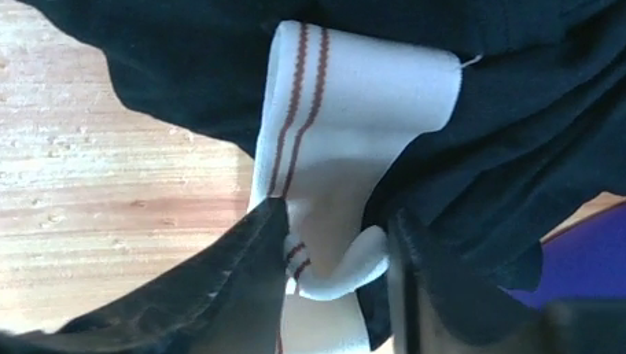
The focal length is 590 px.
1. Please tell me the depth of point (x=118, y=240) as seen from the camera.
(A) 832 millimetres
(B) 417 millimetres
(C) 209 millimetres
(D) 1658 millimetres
C
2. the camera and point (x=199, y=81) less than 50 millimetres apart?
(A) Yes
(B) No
B
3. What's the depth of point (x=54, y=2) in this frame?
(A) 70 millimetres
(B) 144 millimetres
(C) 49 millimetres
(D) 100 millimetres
D
